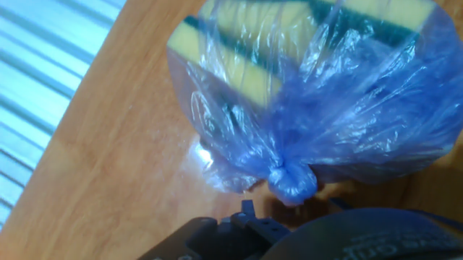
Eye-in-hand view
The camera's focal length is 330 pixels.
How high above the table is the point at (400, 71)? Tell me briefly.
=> Its height is 0.140 m.
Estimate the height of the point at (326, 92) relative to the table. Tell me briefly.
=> Its height is 0.134 m.
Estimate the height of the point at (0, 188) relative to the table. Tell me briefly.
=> Its height is 0.000 m.
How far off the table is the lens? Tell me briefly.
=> The camera is at 0.342 m.
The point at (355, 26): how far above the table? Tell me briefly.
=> It's 0.150 m up.
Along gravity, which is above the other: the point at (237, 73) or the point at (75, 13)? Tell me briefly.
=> The point at (237, 73) is higher.
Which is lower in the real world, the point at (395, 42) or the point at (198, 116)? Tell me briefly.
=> The point at (198, 116) is lower.
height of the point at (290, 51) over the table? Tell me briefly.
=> It's 0.142 m up.
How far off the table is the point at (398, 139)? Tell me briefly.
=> It's 0.125 m up.
